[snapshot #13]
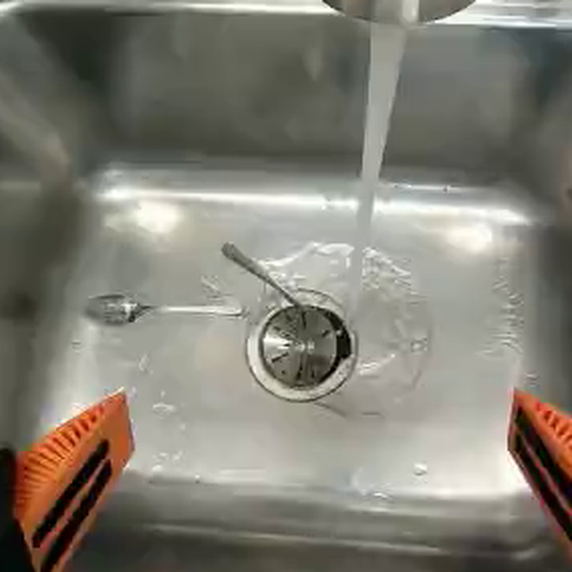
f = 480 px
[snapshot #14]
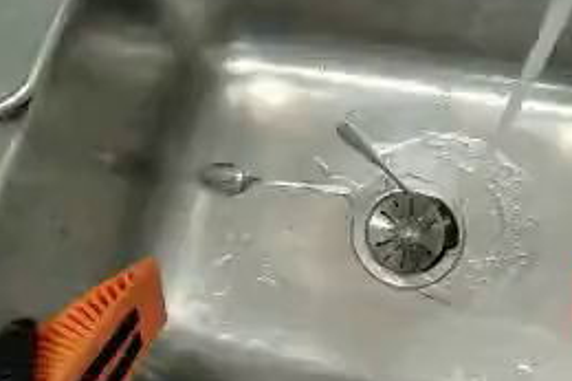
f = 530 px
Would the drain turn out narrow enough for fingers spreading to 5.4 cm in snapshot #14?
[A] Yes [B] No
[B]
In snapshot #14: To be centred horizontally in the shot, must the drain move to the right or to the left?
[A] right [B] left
[B]
